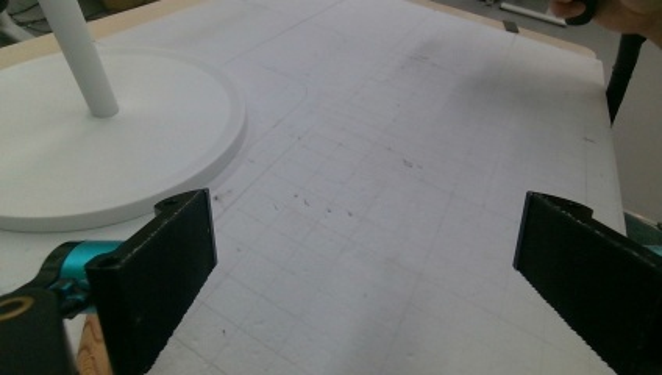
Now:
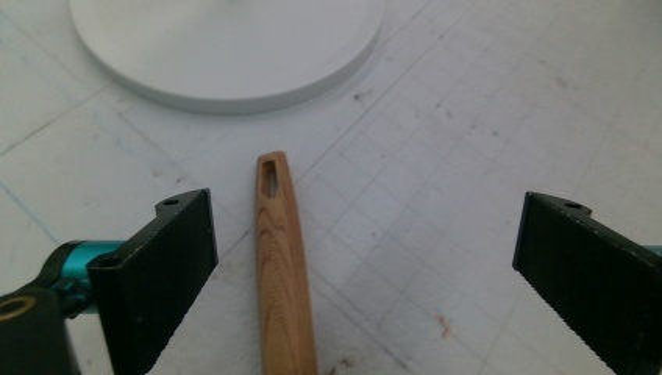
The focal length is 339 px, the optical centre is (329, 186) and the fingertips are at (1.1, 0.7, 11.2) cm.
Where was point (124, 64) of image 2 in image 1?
out of view
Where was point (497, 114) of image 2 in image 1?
[351, 197]
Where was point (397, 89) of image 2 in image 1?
[257, 187]
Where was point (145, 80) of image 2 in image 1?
out of view
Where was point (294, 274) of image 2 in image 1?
out of view
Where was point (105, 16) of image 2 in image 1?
out of view
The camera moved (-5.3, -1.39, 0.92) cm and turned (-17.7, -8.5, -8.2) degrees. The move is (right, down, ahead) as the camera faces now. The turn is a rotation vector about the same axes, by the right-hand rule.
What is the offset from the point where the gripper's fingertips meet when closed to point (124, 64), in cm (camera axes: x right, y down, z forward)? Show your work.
Match in image 1: out of view, so can't triangulate
Depth ≈ 18.8 cm
Right of the camera = (x − centre x) × depth ÷ focal length = (124 − 329) × 18.8 ÷ 339 = -11.4 cm
Down from the camera = (y − centre y) × depth ÷ focal length = (64 − 186) × 18.8 ÷ 339 = -6.8 cm
From the fingertips = (right, down, depth) − fingertips = (-11.4, -6.8, 18.8) − (1.1, 0.7, 11.2) = (-12.5, -7.5, 7.6) cm
If I closed now, would that point be between the fingertips? no
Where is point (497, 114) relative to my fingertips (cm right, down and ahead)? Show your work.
Match in image 1: (351, 197)
Lens distortion: small
Corrected for the turn = (351, 197) rotated by (17.7, 8.5, 8.2) degrees = (410, 96)
Disparity in x = 410 − 497 = -87 px
Pixels from centre = 410 − 329 = 81 px
Depth = (focal length × move right − pixels from centre × move ahead) ÷ disparity = (339 × (-5.3) − 81 × 0.92) ÷ (-87) = (-1796.7 − 74.52) ÷ (-87) = -1871.22 ÷ (-87) = 21.5 cm
Right of the camera = (x − centre x) × depth ÷ focal length = (497 − 329) × 21.5 ÷ 339 = 10.7 cm
Down from the camera = (y − centre y) × depth ÷ focal length = (114 − 186) × 21.5 ÷ 339 = -4.6 cm
From the fingertips = (right, down, depth) − fingertips = (10.7, -4.6, 21.5) − (1.1, 0.7, 11.2) = (9.6, -5.3, 10.3) cm
If I closed now, would that point be between the fingertips? no
